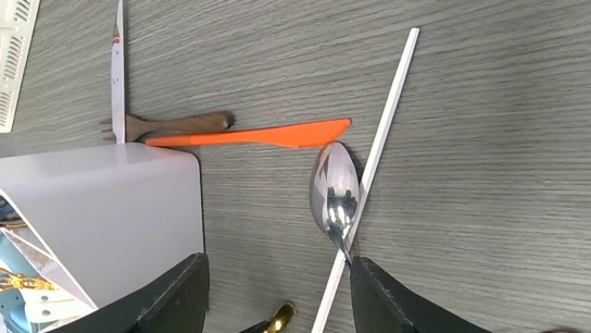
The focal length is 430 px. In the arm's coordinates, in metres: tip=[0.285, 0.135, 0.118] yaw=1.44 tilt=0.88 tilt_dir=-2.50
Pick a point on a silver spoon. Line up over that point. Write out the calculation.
Silver spoon: pixel (335, 192)
Spot straight below the gripper: (404, 203)
Gap right in the image: about -0.038 m
Gap up in the image: about 0.001 m
Image right, in the arm's axes = (cos(yaw), sin(yaw)) = (cos(1.44), sin(1.44)) = (0.130, 0.991)
Image up, in the arm's axes = (-sin(yaw), cos(yaw)) = (-0.991, 0.130)
Move = gap right * image right + gap up * image up = -0.038 * (0.130, 0.991) + 0.001 * (-0.991, 0.130) = (-0.006, -0.038) m
Goal = tip + move = (0.285, 0.135) + (-0.006, -0.038) = (0.279, 0.097) m
Length of the move = sqrt((-0.006)^2 + (-0.038)^2) = 0.038 m
Lined up before moving (within 0.02 m)? 0.038 >= 0.02, so no
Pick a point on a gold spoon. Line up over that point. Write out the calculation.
Gold spoon: pixel (285, 313)
Spot straight below the gripper: (404, 203)
Gap right in the image: about -0.080 m
Gap up in the image: about -0.095 m
Image right, in the arm's axes = (cos(yaw), sin(yaw)) = (cos(1.44), sin(1.44)) = (0.130, 0.991)
Image up, in the arm's axes = (-sin(yaw), cos(yaw)) = (-0.991, 0.130)
Move = gap right * image right + gap up * image up = -0.080 * (0.130, 0.991) + (-0.095) * (-0.991, 0.130) = (0.084, -0.092) m
Goal = tip + move = (0.285, 0.135) + (0.084, -0.092) = (0.369, 0.043) m
Length of the move = sqrt(0.084^2 + (-0.092)^2) = 0.125 m
Lined up before moving (within 0.02 m)? 0.125 >= 0.02, so no
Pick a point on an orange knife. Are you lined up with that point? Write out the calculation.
Orange knife: pixel (318, 134)
Spot straight below the gripper: (404, 203)
Gap right in the image: about -0.055 m
Gap up in the image: about 0.032 m
Image right, in the arm's axes = (cos(yaw), sin(yaw)) = (cos(1.44), sin(1.44)) = (0.130, 0.991)
Image up, in the arm's axes = (-sin(yaw), cos(yaw)) = (-0.991, 0.130)
Move = gap right * image right + gap up * image up = -0.055 * (0.130, 0.991) + 0.032 * (-0.991, 0.130) = (-0.039, -0.050) m
Goal = tip + move = (0.285, 0.135) + (-0.039, -0.050) = (0.246, 0.085) m
Length of the move = sqrt((-0.039)^2 + (-0.050)^2) = 0.063 m
Lined up (within 0.02 m)? 0.063 >= 0.02, so no
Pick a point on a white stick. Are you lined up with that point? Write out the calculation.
White stick: pixel (390, 107)
Spot straight below the gripper: (404, 203)
Gap right in the image: about -0.009 m
Gap up in the image: about 0.049 m
Image right, in the arm's axes = (cos(yaw), sin(yaw)) = (cos(1.44), sin(1.44)) = (0.130, 0.991)
Image up, in the arm's axes = (-sin(yaw), cos(yaw)) = (-0.991, 0.130)
Move = gap right * image right + gap up * image up = -0.009 * (0.130, 0.991) + 0.049 * (-0.991, 0.130) = (-0.050, -0.003) m
Goal = tip + move = (0.285, 0.135) + (-0.050, -0.003) = (0.235, 0.132) m
Length of the move = sqrt((-0.050)^2 + (-0.003)^2) = 0.050 m
Lined up (within 0.02 m)? 0.050 >= 0.02, so no
